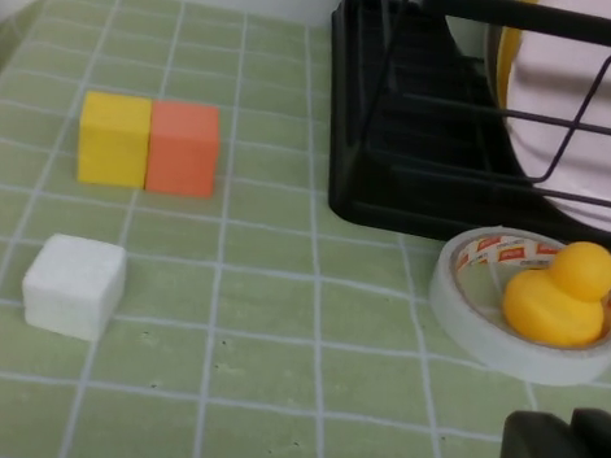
Which is the more faraway one, the white cube seen at (x=77, y=284) or the yellow duck seen at (x=558, y=293)? The yellow duck.
Find the depth of the spot at pixel (x=574, y=427). 10.6 centimeters.
Can you tell how far the tape roll seen at (x=470, y=328) is from the camera? 33.3 centimeters.
